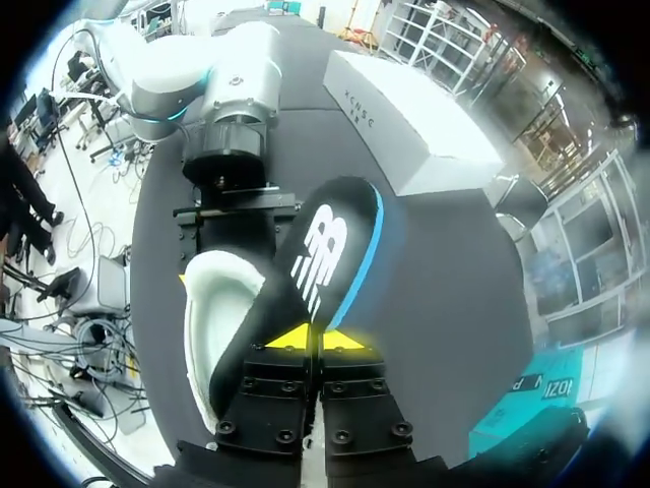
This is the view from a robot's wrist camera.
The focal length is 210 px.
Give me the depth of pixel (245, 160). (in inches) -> 5.5 in
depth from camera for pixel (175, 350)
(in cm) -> 18.4 cm
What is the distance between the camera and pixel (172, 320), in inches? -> 7.7 in
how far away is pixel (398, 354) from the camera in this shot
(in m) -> 0.229 m
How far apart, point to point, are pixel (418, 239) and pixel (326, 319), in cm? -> 24.9 cm
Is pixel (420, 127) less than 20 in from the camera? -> yes
